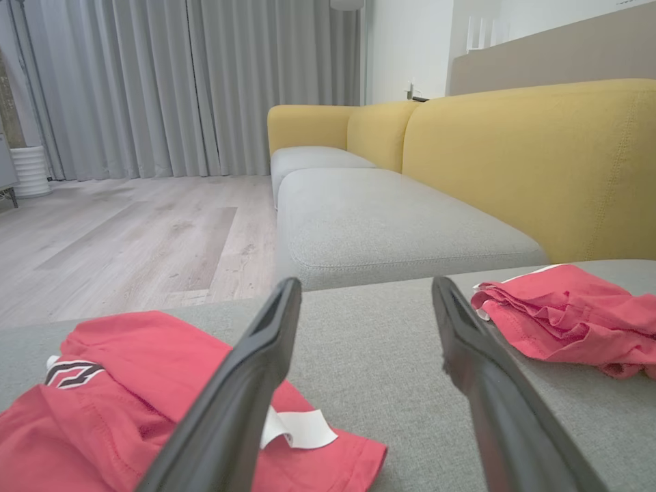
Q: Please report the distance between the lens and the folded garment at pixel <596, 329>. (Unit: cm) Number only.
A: 21.6
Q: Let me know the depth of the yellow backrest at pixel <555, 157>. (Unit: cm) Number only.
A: 70.9
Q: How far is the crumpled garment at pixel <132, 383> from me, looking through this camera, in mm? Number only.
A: 198
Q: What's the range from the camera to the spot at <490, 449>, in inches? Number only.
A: 2.4
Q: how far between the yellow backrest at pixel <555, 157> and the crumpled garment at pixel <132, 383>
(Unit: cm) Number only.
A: 85.7
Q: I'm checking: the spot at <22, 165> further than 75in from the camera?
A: Yep
